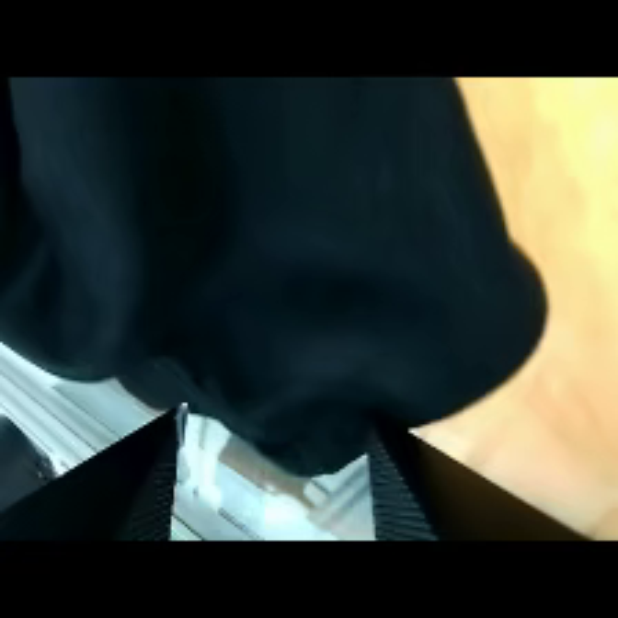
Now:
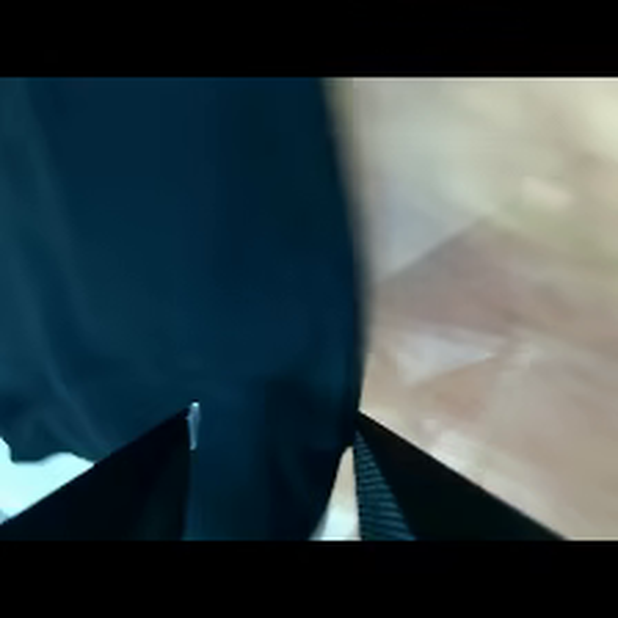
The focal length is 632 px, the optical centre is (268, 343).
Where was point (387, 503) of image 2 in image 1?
on the gripper
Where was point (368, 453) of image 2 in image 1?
on the gripper
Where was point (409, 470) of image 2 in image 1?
on the gripper
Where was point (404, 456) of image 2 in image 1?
on the gripper
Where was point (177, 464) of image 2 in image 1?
on the gripper
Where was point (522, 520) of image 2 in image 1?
on the gripper
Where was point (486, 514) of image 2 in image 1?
on the gripper
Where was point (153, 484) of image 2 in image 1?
on the gripper
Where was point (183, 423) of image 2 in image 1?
on the gripper
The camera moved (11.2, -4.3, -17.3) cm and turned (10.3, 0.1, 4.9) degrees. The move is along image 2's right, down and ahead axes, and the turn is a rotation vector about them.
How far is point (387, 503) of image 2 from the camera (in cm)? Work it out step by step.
Same point in image 1: it moves with the camera, so can't triangulate
Depth by eye ~ 15.9 cm
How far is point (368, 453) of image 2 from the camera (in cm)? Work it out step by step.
Same point in image 1: it moves with the camera, so can't triangulate
Depth by eye ~ 17.4 cm
